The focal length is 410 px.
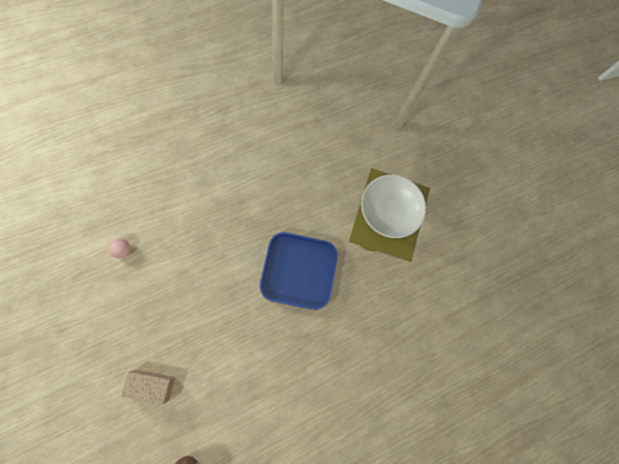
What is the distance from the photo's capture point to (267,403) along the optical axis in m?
1.01

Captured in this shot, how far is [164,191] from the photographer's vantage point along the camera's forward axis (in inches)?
44.17

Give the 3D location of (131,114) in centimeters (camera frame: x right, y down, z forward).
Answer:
(-50.1, -33.1, 116.7)

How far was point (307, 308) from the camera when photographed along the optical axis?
42.06 inches

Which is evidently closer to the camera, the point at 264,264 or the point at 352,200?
the point at 264,264

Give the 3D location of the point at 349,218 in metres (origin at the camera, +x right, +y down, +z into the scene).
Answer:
(0.113, -0.037, 1.142)

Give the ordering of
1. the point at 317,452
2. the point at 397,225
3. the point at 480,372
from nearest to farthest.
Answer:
the point at 397,225, the point at 317,452, the point at 480,372

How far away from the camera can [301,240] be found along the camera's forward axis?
1115 mm

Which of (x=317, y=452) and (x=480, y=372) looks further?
(x=480, y=372)

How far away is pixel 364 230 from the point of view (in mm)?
933

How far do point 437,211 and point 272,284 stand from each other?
1.691 ft

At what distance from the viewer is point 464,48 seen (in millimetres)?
1304

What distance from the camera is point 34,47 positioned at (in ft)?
3.91

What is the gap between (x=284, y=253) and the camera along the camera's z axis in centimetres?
110.3

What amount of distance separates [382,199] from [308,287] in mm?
315

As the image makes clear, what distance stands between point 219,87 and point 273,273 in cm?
57.1

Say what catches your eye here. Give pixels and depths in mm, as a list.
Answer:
- box (148,387): 955 mm
- bowl (393,206): 948 mm
- tray (299,271): 1095 mm
- ball (119,248): 1029 mm

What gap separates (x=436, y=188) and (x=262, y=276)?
0.56 metres
